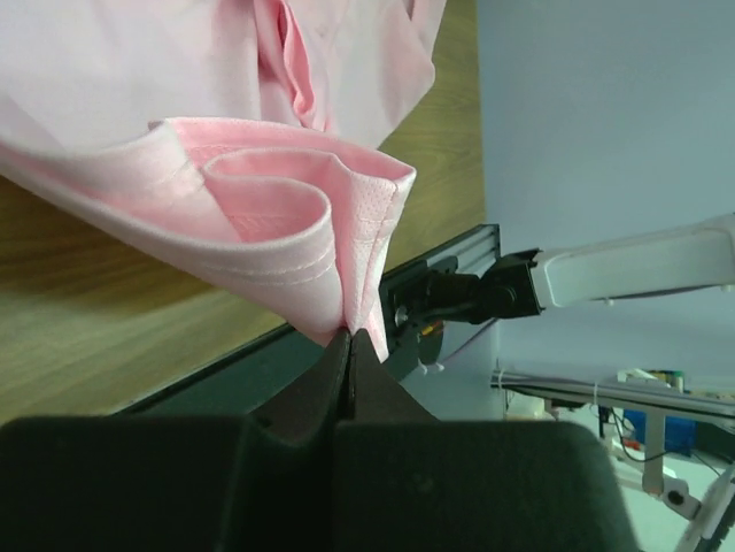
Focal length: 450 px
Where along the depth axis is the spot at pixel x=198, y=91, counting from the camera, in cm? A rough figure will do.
Around 28 centimetres.
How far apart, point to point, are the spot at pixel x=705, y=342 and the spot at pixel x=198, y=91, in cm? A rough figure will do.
81 centimetres
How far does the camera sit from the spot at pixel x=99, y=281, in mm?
The camera is 241 millimetres from the spot at pixel x=99, y=281.
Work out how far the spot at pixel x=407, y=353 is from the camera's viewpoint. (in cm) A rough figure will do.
55 centimetres, roughly.
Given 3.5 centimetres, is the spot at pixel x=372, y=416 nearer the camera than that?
No.
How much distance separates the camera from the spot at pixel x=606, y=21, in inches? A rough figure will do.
Approximately 26 inches.
